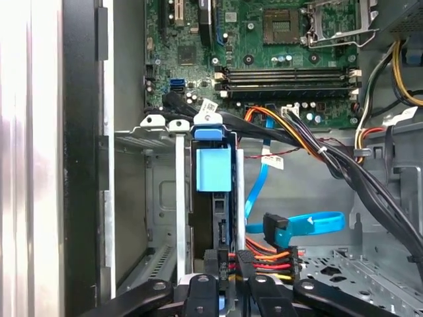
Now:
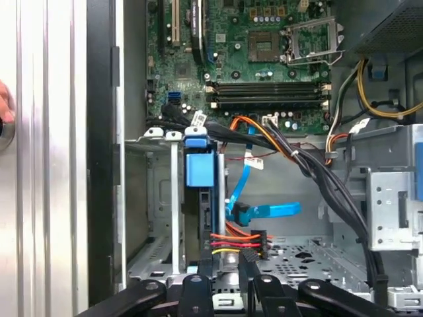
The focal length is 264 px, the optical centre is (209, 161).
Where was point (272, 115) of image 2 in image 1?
[292, 105]
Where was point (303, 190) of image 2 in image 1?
[326, 194]
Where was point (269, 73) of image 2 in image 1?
[288, 57]
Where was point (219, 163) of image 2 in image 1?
[238, 161]
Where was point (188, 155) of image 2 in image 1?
[197, 151]
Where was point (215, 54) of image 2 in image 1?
[225, 35]
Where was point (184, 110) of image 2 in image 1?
[189, 100]
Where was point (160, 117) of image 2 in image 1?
[161, 108]
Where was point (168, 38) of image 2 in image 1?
[171, 16]
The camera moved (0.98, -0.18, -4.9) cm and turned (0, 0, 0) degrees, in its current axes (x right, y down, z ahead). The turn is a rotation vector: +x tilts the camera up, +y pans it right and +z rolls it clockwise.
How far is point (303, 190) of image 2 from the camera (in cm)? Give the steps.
Match in image 1: (326, 194)
Lens distortion: small
Corrected for the turn = (326, 194) rotated by (0, 0, 0) degrees = (326, 194)
Shift in x = 326 - 303 = 23 px
Pixels from centre = 326 - 209 = 117 px
Depth = (focal length * move right - pixels from centre * move ahead) / shift = (264 * 0.98 - 117 * (-4.9)) / 23 = (258.72 - (-573.3)) / 23 = 832.02 / 23 = 36.2 cm
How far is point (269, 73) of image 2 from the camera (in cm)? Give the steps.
Match in image 1: (288, 57)
Lens distortion: small
Corrected for the turn = (288, 57) rotated by (0, 0, 0) degrees = (288, 57)
Shift in x = 288 - 269 = 19 px
Pixels from centre = 288 - 209 = 79 px
Depth = (focal length * move right - pixels from centre * move ahead) / shift = (264 * 0.98 - 79 * (-4.9)) / 19 = (258.72 - (-387.1)) / 19 = 645.82 / 19 = 34.0 cm
